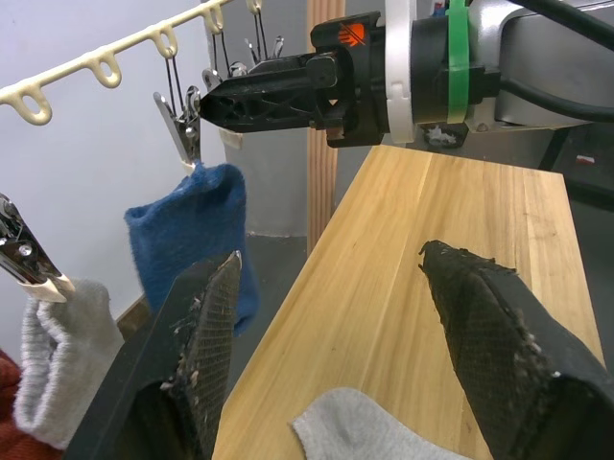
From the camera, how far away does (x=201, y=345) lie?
0.067 m

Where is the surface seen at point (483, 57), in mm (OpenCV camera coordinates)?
(73, -71, 154)

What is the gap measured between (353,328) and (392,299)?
0.179 feet

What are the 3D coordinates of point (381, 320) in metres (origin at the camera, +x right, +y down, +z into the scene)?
(0.073, 0.088, 0.364)

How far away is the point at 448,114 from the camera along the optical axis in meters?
0.169

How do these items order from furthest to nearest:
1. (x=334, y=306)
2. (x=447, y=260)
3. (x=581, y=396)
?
(x=334, y=306)
(x=447, y=260)
(x=581, y=396)

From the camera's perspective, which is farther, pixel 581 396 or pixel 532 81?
pixel 532 81

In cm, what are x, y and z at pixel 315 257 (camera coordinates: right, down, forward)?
(1.1, 3.2, 43.7)

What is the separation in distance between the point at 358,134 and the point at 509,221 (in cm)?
35.9

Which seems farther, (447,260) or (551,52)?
(551,52)

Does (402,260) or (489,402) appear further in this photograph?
(402,260)

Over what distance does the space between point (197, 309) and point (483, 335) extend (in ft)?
0.182

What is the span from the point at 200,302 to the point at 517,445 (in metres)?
0.062

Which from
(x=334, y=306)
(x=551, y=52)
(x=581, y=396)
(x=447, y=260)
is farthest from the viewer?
(x=334, y=306)

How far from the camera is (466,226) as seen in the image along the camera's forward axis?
45.7cm

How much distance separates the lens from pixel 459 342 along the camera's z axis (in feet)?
0.276

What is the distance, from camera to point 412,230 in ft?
1.497

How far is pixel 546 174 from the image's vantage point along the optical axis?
0.545m

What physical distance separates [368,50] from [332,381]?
257mm

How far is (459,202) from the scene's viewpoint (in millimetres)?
495

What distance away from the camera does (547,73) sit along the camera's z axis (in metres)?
0.151

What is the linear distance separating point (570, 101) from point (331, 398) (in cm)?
25.2

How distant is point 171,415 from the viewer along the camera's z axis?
2.37 inches
